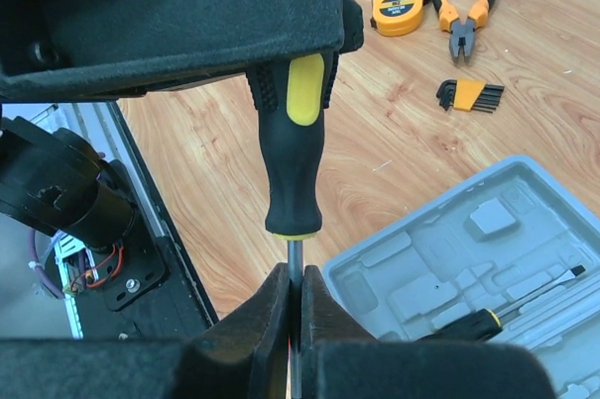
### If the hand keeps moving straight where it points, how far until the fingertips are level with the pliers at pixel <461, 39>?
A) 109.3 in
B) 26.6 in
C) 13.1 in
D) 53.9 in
C)

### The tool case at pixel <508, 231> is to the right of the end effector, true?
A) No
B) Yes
B)

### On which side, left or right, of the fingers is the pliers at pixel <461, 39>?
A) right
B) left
A)

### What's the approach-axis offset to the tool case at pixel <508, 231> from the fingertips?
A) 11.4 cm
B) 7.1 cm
A)

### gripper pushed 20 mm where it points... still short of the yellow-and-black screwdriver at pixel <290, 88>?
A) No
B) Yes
A)

